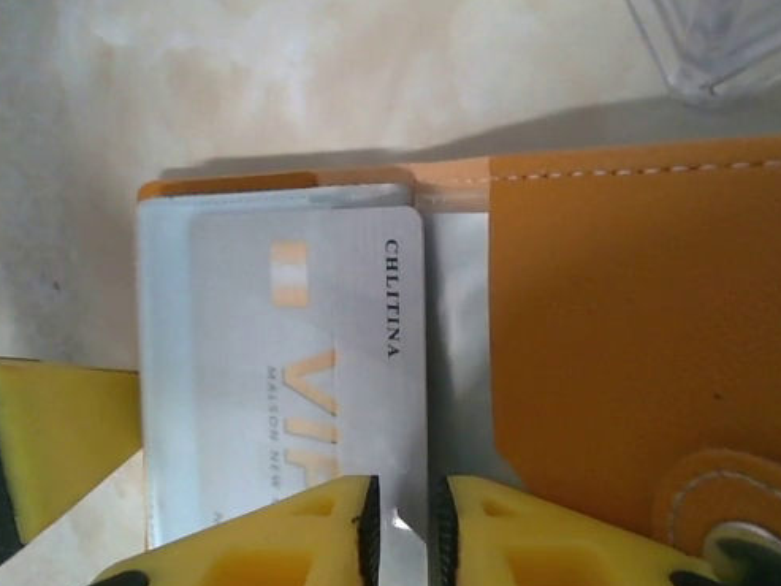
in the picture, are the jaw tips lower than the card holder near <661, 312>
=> yes
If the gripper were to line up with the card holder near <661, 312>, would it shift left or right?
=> right
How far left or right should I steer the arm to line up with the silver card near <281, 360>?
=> 2.3 cm to the left
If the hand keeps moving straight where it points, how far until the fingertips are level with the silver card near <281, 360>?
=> 2.4 cm
